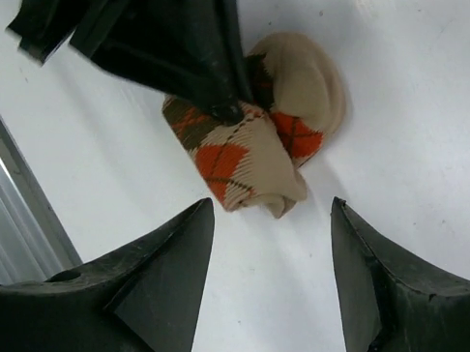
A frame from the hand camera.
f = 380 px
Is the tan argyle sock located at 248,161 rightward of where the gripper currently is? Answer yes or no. no
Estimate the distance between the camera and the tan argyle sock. approximately 195 millimetres
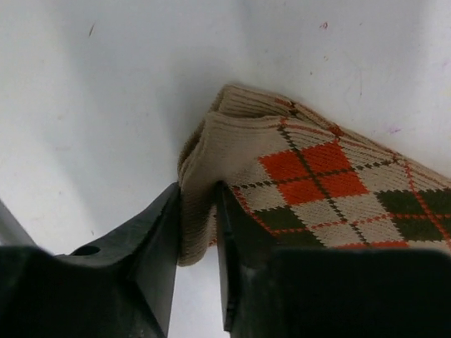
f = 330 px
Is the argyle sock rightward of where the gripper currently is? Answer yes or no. yes
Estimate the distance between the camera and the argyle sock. approximately 143 millimetres
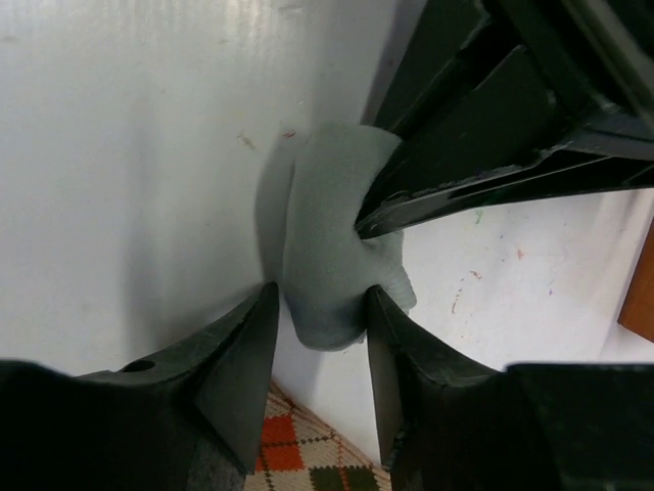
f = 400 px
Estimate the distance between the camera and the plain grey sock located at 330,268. approximately 131 millimetres
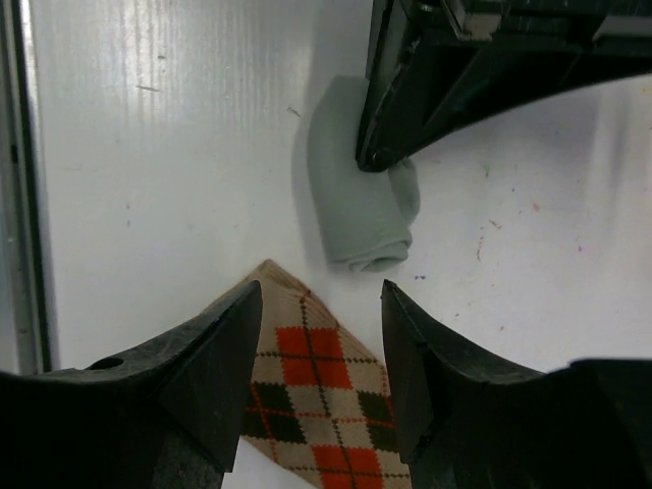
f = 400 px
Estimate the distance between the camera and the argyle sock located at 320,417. approximately 210 millimetres
